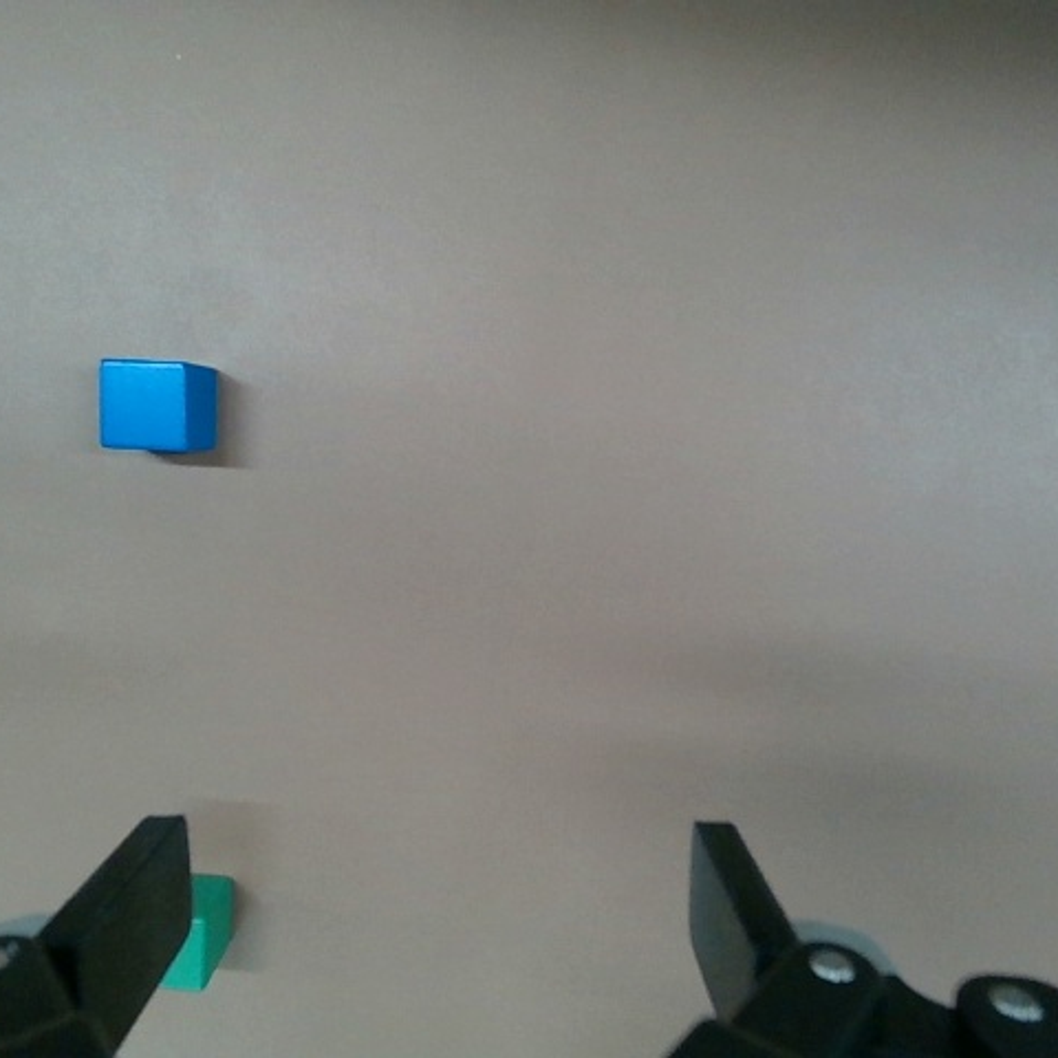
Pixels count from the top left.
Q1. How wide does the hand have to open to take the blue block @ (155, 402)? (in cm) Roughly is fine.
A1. Roughly 6 centimeters.

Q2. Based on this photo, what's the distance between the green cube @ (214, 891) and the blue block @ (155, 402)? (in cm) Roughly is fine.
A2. Roughly 31 centimeters.

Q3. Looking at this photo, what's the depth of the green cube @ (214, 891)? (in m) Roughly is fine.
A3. Roughly 0.55 meters.

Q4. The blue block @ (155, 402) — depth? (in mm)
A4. Roughly 480 millimeters.

